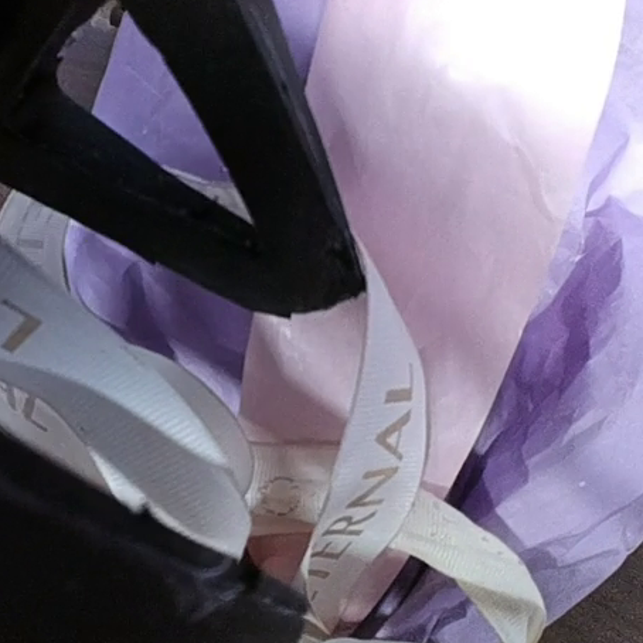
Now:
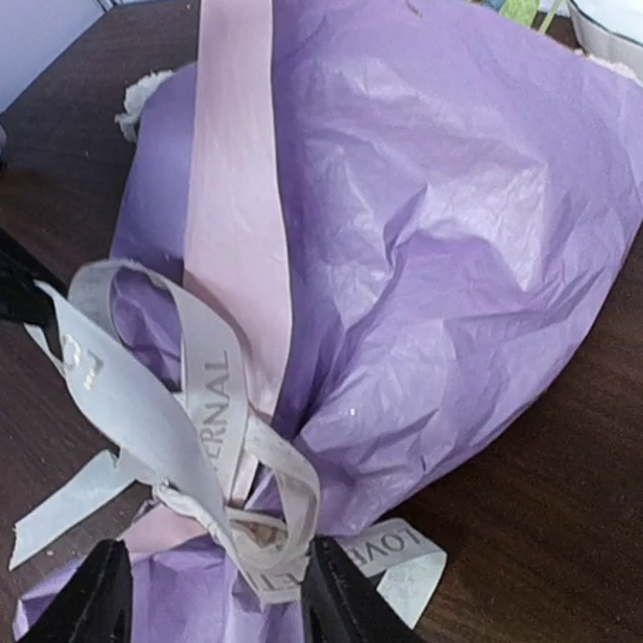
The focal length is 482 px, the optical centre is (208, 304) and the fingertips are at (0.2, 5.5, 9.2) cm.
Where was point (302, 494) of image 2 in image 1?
[517, 618]
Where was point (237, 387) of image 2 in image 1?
[414, 436]
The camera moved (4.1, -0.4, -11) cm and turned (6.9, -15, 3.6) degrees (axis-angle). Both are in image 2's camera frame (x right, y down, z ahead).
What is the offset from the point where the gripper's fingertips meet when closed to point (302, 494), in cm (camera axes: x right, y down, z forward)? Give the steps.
Same point in image 1: (517, 618)
Lens distortion: too large to triangulate
Depth ~ 14.7 cm
Right of the camera ~ 3.1 cm
Down from the camera ~ 6.2 cm
From the fingertips = (right, down, depth) - fingertips = (3.1, 6.2, 14.7) - (0.2, 5.5, 9.2) = (2.9, 0.7, 5.5) cm
Between the fingers? no
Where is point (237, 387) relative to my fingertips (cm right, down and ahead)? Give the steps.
Same point in image 1: (414, 436)
Lens distortion: large, but it mostly cancels out here
Without the rotation = (414, 436) rotated by (-6.9, 15, -3.6) degrees = (614, 510)
Parallax in x = 614 - 237 = 377 px
Pixels from centre = 614 - 208 = 406 px
Depth = (focal length * move right - pixels from centre * move ahead) / parallax = (482 * 4.1 - 406 * (-11)) / 377 = (1976.2 - (-4466)) / 377 = 6442.2 / 377 = 17.1 cm
Right of the camera = (x - centre x) * depth / focal length = (237 - 208) * 17.1 / 482 = 1.0 cm
Down from the camera = (y - centre y) * depth / focal length = (387 - 304) * 17.1 / 482 = 2.9 cm
From the fingertips = (right, down, depth) - fingertips = (1.0, 2.9, 17.1) - (0.2, 5.5, 9.2) = (0.8, -2.6, 7.9) cm
Between the fingers? no
